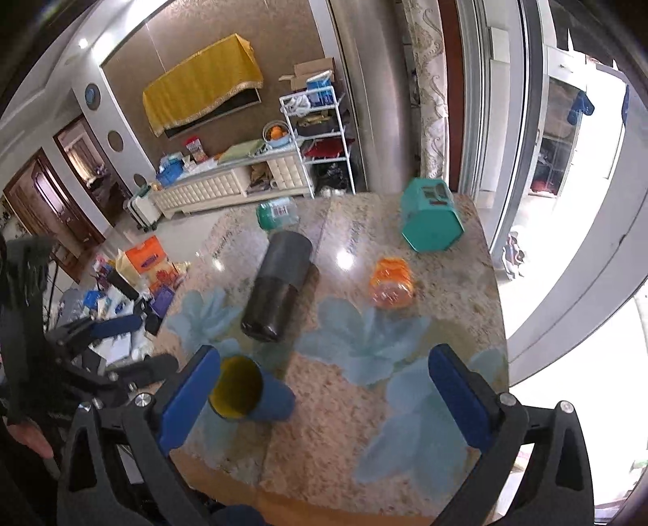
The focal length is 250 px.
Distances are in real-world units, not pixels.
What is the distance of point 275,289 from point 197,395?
11.05 inches

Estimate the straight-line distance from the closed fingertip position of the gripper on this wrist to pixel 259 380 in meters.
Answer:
0.215

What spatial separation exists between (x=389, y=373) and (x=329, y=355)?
0.295 feet

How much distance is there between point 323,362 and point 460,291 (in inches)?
9.48

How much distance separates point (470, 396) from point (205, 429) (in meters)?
0.399

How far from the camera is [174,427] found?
63 mm

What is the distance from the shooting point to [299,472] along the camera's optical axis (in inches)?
9.92

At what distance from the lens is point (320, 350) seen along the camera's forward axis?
1.173 feet

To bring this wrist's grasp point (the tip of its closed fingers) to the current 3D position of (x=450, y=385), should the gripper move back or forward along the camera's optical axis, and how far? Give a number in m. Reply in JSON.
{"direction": "back", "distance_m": 0.043}

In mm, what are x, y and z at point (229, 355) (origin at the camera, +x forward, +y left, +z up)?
(384, 163, -136)

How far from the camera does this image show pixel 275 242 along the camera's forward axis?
0.406m

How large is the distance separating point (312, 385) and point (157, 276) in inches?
38.20

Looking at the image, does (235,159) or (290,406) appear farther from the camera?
(235,159)

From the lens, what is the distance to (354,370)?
0.328 metres

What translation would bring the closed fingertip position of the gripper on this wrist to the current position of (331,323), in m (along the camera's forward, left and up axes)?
(0.251, -0.007, -0.039)

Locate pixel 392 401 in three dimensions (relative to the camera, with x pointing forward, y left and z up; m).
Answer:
(0.289, -0.087, -0.167)

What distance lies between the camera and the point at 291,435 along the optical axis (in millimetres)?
287

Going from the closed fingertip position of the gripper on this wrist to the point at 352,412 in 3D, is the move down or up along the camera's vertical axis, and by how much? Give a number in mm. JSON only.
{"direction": "down", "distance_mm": 146}

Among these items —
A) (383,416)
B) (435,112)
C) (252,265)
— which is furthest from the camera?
(435,112)

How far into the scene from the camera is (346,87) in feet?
3.873

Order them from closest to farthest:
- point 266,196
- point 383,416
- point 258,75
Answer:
point 383,416 < point 258,75 < point 266,196

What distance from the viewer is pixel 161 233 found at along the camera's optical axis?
7.317 ft

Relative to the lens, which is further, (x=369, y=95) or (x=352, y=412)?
(x=369, y=95)

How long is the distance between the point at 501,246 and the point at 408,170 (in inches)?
31.56

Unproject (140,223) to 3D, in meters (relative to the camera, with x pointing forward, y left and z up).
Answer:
(2.313, 2.215, 0.612)

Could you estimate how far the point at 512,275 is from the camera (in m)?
1.031
